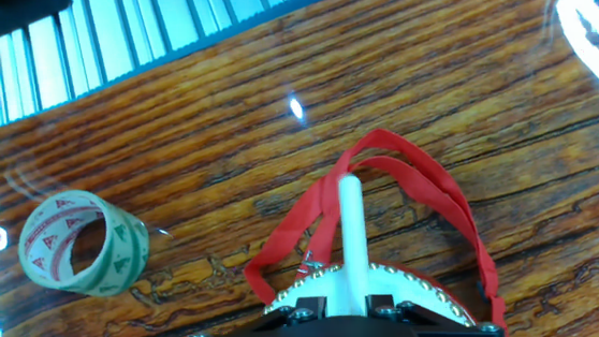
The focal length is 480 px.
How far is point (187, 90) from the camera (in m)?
0.518
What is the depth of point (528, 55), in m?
0.479
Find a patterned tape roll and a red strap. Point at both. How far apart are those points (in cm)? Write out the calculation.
Patterned tape roll: at (72, 207), depth ~ 44.3 cm
Red strap: at (425, 180), depth ~ 43.4 cm
Offset across the image ~ 32.1 cm
Depth offset = 44.3 - 43.4 = 0.9 cm
Straight-line distance = sqrt(offset across the image**2 + depth offset**2) = sqrt(32.1**2 + 0.9**2) = 32.1 cm
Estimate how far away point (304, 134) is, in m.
0.484
